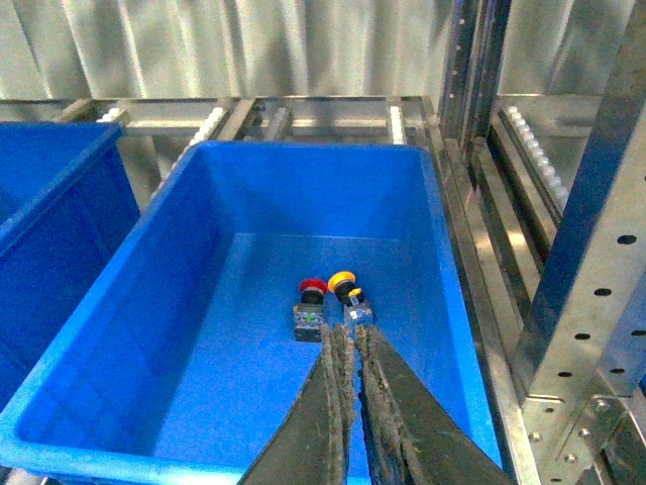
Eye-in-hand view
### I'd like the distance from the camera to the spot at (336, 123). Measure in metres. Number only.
1.086

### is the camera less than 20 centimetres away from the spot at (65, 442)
No

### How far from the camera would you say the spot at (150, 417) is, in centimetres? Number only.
43.7

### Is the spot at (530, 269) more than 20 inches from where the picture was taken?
Yes

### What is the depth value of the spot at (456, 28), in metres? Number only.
0.848

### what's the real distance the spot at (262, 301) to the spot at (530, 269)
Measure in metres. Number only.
0.422

